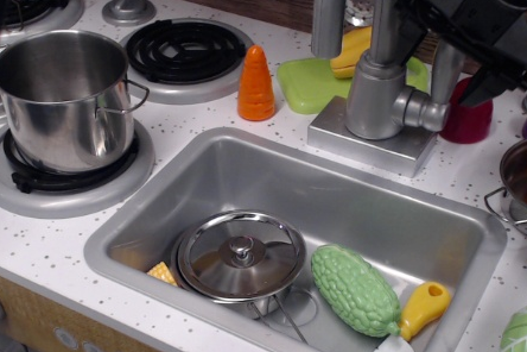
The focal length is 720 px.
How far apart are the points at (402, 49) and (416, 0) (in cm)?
4.3
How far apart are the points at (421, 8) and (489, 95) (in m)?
0.077
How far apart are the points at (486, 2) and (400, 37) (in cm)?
8.9
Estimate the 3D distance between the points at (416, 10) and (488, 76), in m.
0.069
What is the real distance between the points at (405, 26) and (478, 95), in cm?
7.3
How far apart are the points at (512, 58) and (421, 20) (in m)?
0.062
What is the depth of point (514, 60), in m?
0.461
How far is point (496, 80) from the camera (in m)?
0.471
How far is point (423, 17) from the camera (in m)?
0.465
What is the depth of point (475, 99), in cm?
50.6
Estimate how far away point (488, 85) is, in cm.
48.0
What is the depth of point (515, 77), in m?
0.463
